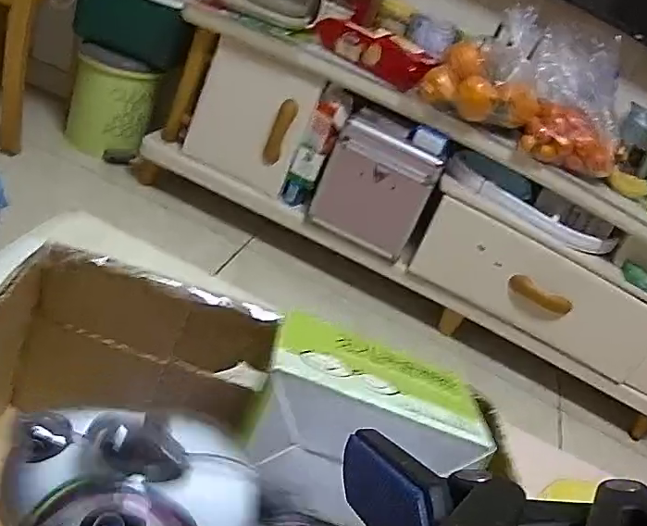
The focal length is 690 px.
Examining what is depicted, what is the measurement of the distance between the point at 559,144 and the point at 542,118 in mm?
56

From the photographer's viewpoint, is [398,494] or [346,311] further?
[346,311]

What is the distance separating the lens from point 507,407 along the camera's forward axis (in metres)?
1.334

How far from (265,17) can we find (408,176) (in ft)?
1.373

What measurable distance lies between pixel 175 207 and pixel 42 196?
28.3 centimetres

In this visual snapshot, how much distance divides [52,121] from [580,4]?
1233 mm

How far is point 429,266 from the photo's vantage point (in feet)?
4.548

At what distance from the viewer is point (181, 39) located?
1402mm

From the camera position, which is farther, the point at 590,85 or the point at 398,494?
the point at 590,85

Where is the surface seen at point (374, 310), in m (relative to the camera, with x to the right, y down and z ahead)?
(0.103, 0.094, 1.427)

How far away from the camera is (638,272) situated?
4.337ft

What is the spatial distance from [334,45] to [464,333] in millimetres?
637

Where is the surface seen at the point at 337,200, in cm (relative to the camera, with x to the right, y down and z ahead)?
(2.8, -11.9, 136.4)

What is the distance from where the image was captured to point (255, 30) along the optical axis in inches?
51.48

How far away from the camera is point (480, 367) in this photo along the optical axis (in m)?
1.402

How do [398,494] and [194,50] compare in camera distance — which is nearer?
[398,494]

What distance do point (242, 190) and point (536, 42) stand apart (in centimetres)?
66.7

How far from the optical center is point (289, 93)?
133.8 centimetres

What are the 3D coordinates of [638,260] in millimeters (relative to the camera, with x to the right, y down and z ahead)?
(646, -9, 1345)

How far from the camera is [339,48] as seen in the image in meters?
1.326

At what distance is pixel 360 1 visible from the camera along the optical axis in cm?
141.1
